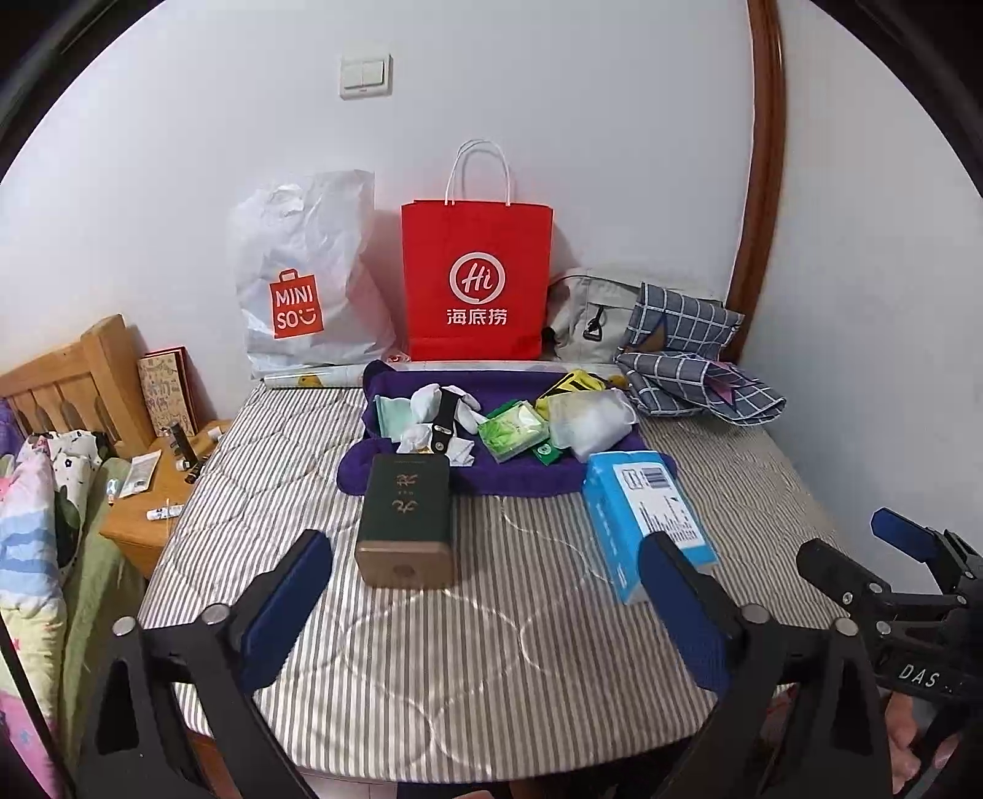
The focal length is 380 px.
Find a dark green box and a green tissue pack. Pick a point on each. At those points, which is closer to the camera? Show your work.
Dark green box: at (409, 520), depth ~ 30.7 cm
Green tissue pack: at (513, 431), depth ~ 45.8 cm
Comparison: 30.7 < 45.8
Answer: dark green box
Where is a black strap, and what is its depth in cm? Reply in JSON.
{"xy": [444, 425], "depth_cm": 45.8}
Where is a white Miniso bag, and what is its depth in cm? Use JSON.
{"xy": [301, 283], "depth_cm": 47.5}
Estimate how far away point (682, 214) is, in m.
0.604
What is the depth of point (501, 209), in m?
0.491
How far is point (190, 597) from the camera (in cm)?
26.9
